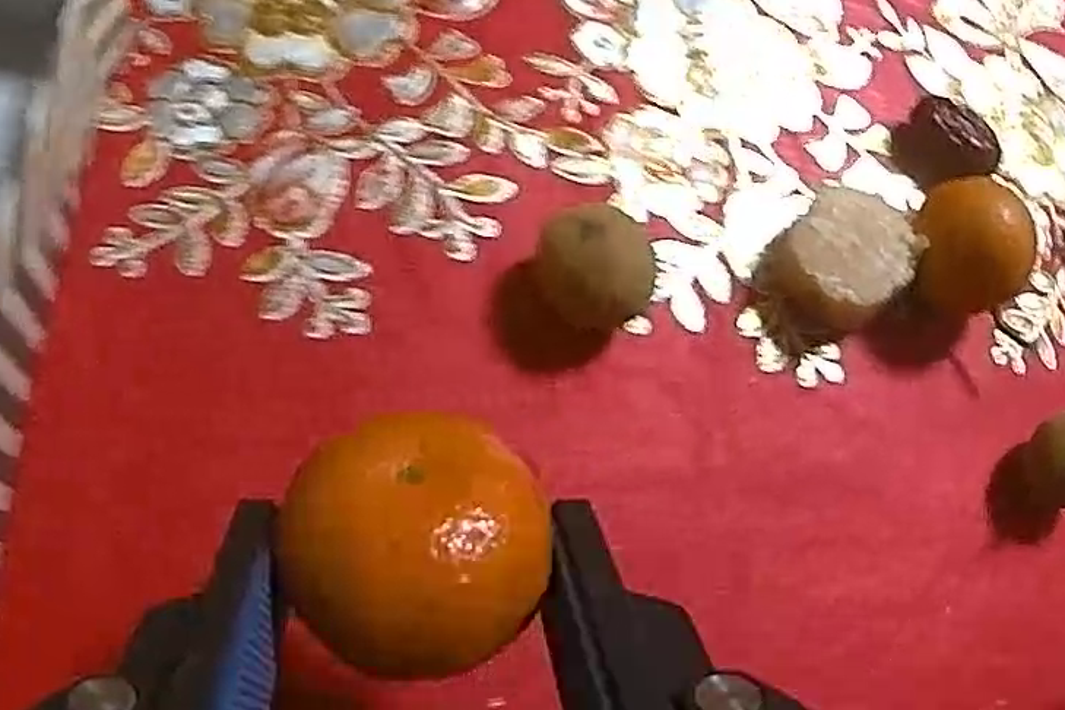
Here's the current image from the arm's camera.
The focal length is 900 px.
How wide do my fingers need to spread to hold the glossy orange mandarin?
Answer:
around 1.3 inches
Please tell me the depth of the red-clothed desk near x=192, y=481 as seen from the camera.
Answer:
around 6.6 inches
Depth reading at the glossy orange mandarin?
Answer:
around 3.9 inches
